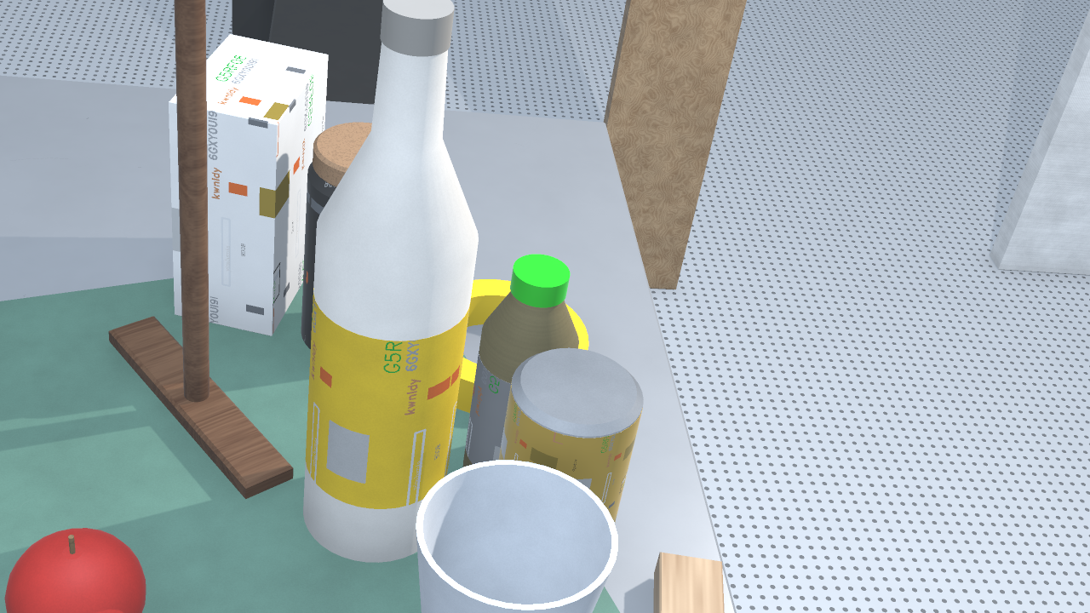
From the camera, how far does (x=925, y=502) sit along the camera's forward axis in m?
2.10

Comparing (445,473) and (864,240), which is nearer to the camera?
(445,473)

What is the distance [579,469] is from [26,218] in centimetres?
47.8

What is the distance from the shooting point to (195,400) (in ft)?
2.53

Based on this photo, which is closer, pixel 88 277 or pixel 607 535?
pixel 607 535

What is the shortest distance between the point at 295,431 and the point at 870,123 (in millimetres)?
2581

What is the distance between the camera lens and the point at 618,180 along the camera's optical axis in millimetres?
1068

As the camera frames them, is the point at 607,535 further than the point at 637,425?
No

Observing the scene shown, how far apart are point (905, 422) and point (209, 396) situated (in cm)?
168.9

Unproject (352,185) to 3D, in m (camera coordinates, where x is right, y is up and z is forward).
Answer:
(-0.086, 0.054, 0.601)

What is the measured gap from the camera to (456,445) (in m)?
0.79

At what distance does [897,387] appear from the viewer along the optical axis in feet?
7.65

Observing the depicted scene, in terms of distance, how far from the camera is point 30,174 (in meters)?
0.96

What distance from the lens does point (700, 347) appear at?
92.37 inches

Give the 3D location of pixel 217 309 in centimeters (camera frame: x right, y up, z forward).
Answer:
(-20.6, -0.2, 84.3)

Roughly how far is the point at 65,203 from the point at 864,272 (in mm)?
1936

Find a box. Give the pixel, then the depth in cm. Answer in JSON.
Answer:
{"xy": [255, 177], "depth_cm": 78.2}

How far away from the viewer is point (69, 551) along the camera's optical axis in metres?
0.61
